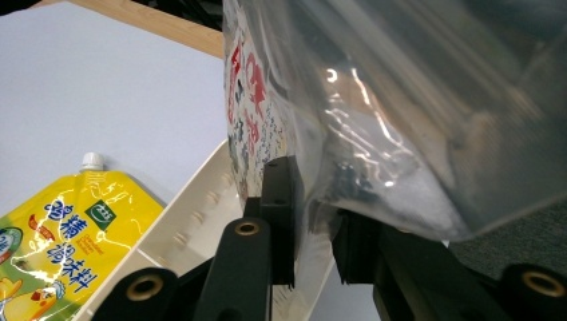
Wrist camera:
The scene depth at the yellow spouted pouch seen at (56, 244) is 28 centimeters.
The scene depth at the point at (39, 96) is 40 centimeters.
The scene depth at the point at (221, 218) is 29 centimeters.
The scene depth at the point at (123, 203) is 30 centimeters.
